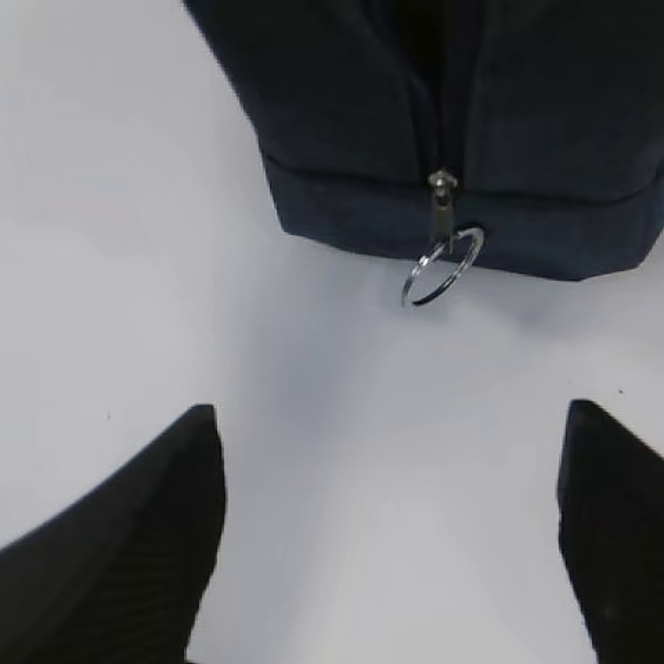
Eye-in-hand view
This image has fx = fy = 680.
Are my fingertips within 1 inch of the zipper slider?
nope

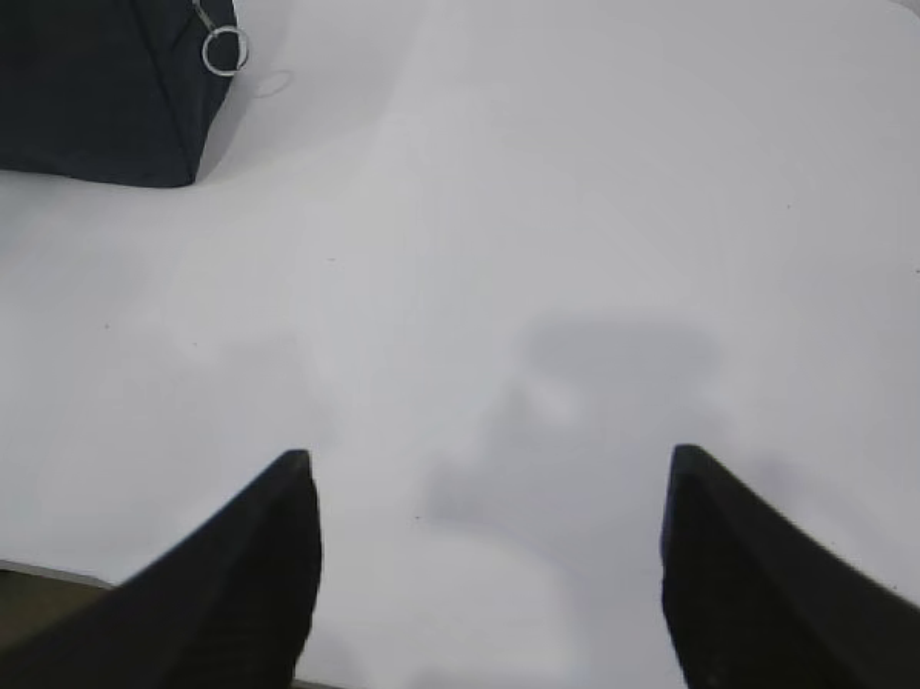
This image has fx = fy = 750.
Are my fingertips within 8 inches of the bag at 114,85?
nope

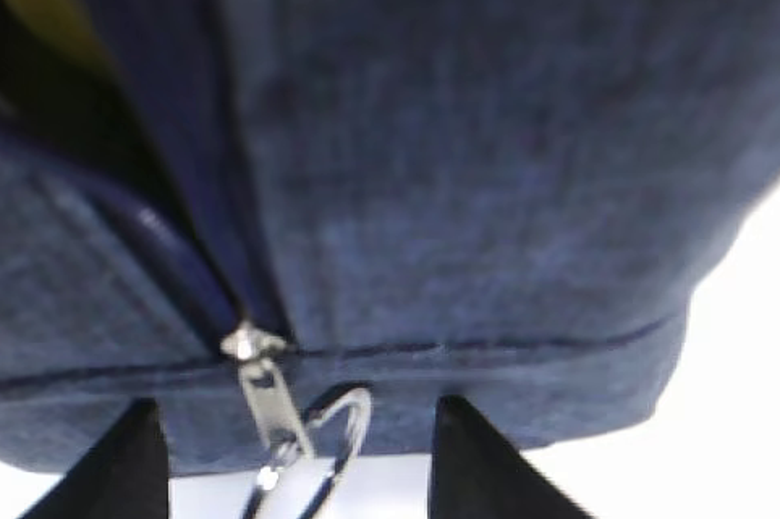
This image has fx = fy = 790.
Are my fingertips within 0.77 inches of the zipper slider at 254,374?
nope

